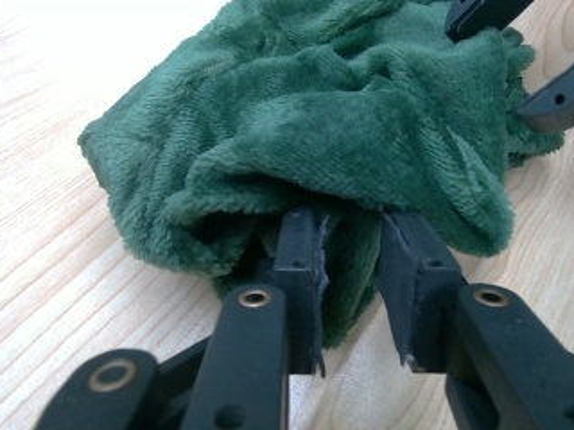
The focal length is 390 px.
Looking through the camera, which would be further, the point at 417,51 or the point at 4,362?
the point at 4,362

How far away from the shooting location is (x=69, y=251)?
15.6 cm

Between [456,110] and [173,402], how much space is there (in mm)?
91

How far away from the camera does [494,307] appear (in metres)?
0.062

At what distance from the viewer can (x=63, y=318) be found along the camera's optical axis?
0.142 meters

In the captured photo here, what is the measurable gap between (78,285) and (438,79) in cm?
14.1

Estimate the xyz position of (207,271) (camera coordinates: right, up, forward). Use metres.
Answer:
(-0.020, -0.014, 0.099)

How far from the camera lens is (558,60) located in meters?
0.193

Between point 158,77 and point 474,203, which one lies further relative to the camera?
point 158,77

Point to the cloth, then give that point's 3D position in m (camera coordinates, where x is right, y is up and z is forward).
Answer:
(334, 115), at (0.011, 0.023, 0.091)

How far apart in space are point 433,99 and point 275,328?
7.3 centimetres

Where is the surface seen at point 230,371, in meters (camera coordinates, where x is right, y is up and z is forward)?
(-0.008, -0.022, 0.055)

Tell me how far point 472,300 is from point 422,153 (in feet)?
0.134

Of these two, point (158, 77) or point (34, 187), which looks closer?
point (158, 77)

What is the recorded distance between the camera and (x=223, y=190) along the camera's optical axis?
93mm

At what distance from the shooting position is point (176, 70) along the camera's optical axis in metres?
0.113

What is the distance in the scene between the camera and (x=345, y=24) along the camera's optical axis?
14.1 centimetres

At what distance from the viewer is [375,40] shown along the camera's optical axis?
0.139 meters
